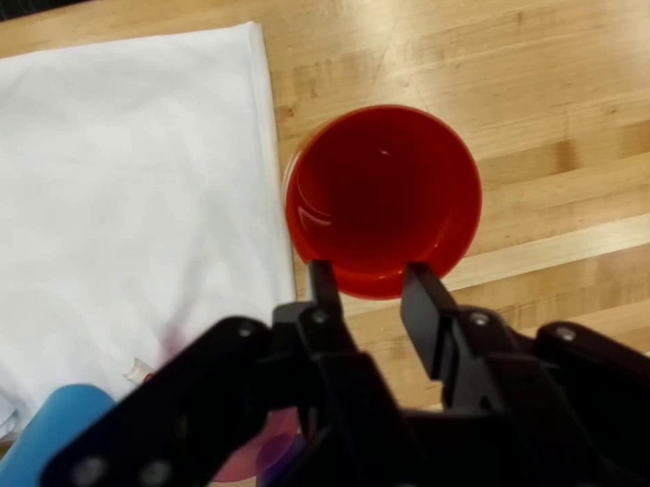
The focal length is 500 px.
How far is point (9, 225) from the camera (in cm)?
38.3
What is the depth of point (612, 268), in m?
0.438
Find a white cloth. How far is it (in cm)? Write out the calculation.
Pixel: (65, 208)
Endpoints: (42, 51), (89, 382)
Apparent span = √((89 - 42)² + (382 - 51)²) = 334 px
True span ≈ 26.3 cm
Depth = focal length · true span / apparent span = 500 · 26.3 / 334 = 39.4 cm
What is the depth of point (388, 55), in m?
0.381
